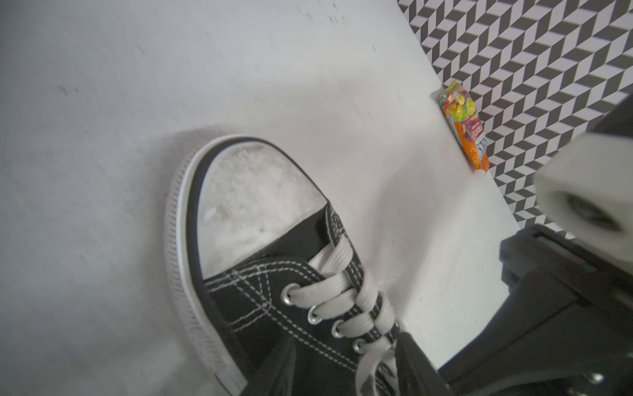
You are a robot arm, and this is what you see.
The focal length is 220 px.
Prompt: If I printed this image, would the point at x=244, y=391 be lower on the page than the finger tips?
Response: Yes.

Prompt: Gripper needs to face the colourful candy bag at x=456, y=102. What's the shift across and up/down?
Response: 0.219 metres to the right and 0.069 metres up.

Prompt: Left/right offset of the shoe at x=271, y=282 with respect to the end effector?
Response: My estimate is 0.026 metres to the left.

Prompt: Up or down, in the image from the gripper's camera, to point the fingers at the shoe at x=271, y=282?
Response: Up from the camera's view.

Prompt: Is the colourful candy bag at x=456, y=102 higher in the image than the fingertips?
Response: Yes.

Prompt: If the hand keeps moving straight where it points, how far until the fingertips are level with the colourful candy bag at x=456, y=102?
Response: Around 0.364 metres forward.

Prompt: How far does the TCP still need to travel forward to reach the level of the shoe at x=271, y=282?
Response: Around 0.011 metres forward.

